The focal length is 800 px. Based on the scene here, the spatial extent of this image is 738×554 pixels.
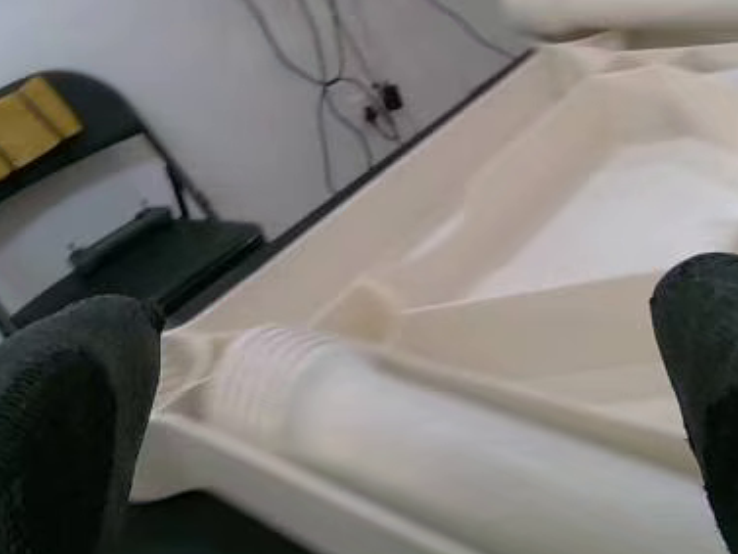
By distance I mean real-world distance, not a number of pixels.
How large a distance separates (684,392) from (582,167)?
0.943 feet

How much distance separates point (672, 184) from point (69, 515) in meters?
0.31

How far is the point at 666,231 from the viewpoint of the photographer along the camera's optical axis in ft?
1.00

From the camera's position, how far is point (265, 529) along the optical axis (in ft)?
0.87

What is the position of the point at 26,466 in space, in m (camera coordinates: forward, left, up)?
(0.068, 0.029, -0.016)

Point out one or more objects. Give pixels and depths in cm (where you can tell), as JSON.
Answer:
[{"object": "loose leg", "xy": [496, 482], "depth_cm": 19.9}, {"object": "black folding metal chair", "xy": [83, 208]}]

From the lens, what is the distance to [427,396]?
0.23m

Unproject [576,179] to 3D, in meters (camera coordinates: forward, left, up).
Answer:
(0.360, -0.094, 0.044)

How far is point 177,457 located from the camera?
266 mm

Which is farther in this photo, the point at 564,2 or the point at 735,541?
the point at 564,2

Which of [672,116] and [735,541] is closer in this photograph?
[735,541]

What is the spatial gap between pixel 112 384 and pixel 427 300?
22.6 centimetres

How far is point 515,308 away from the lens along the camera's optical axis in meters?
0.26

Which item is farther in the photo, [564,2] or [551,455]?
[564,2]

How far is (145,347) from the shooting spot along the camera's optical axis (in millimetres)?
93

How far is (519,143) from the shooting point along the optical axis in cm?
37.7

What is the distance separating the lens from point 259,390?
256 mm

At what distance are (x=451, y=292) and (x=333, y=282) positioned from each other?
4.8cm
